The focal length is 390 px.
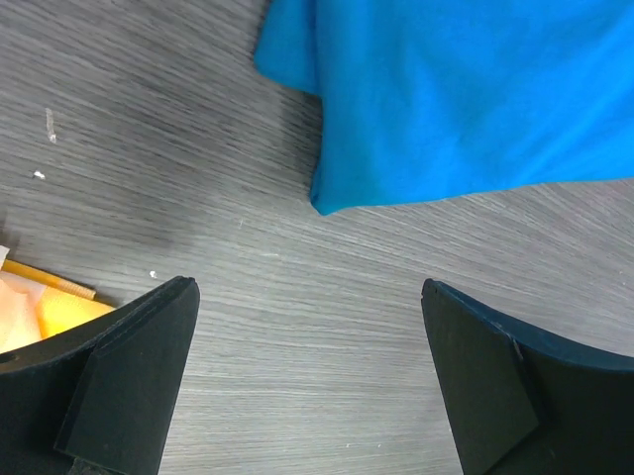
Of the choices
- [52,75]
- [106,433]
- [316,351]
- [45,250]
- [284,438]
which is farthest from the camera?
[284,438]

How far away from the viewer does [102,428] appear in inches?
3.25

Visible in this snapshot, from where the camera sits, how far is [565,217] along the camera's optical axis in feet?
0.879

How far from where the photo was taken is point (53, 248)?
0.145 m

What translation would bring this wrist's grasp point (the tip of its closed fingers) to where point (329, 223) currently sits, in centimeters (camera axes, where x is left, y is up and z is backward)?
(-0.9, 2.6, -4.1)

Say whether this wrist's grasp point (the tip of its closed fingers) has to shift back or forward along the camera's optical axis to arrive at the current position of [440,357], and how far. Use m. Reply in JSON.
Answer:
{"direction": "back", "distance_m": 0.020}

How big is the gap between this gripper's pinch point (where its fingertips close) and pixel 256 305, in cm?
5.6

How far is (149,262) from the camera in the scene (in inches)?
6.40

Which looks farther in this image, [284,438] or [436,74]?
[284,438]

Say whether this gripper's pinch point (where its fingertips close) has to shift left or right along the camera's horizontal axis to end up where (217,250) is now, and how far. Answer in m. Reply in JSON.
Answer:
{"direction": "left", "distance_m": 0.041}

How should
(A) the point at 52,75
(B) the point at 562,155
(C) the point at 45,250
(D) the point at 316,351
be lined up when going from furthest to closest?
(D) the point at 316,351 → (B) the point at 562,155 → (C) the point at 45,250 → (A) the point at 52,75

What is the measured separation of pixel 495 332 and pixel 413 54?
0.095 meters

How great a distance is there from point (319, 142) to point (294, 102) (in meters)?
0.021

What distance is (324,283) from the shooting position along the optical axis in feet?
0.678

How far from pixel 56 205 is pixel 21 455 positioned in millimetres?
99

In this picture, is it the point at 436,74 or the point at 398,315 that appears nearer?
the point at 436,74

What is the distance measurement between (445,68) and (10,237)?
166 mm

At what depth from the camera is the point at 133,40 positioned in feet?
0.412

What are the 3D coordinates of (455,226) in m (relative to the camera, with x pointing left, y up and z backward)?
(-0.080, 0.008, -0.227)

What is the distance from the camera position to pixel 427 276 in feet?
0.780

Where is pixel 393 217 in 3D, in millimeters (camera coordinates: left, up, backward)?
(-40, 12, -205)

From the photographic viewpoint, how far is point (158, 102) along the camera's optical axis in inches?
5.38

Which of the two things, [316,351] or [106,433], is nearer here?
[106,433]

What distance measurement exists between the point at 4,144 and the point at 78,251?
4.4 cm

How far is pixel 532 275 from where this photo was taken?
285 millimetres

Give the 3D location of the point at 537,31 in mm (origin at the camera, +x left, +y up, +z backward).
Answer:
(-77, 73, -134)

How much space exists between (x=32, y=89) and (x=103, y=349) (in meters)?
0.092
